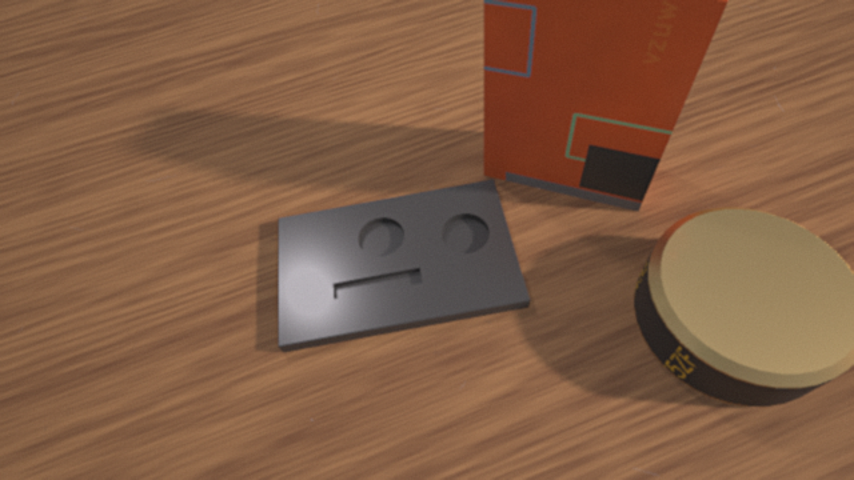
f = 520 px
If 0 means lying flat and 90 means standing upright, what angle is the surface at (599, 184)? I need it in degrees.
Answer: 90 deg
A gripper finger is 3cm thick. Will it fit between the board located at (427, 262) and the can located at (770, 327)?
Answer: Yep
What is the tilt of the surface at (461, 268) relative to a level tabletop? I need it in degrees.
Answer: 0 deg
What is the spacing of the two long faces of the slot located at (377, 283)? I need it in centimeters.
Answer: 1cm
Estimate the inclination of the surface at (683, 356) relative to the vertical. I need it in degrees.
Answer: 0 deg
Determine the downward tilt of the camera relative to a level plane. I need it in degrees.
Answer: 57 deg
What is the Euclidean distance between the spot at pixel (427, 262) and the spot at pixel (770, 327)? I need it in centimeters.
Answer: 15cm
